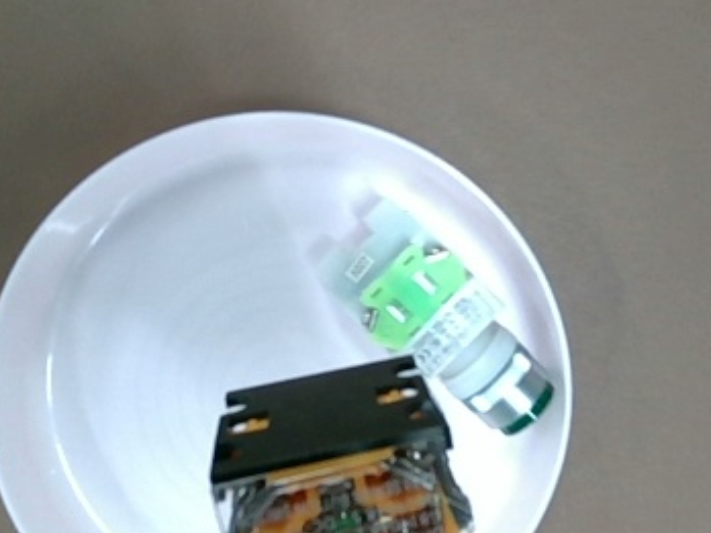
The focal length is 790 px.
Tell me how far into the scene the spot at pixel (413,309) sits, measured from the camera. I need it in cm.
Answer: 23.5 centimeters
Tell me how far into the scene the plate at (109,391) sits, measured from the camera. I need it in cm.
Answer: 26.5 centimeters
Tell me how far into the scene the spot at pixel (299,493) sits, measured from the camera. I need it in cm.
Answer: 12.4 centimeters
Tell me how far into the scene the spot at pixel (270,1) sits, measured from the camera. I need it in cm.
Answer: 25.5 centimeters
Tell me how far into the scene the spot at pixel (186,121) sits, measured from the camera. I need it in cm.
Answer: 25.9 centimeters
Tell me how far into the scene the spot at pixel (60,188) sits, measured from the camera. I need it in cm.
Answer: 26.0 centimeters
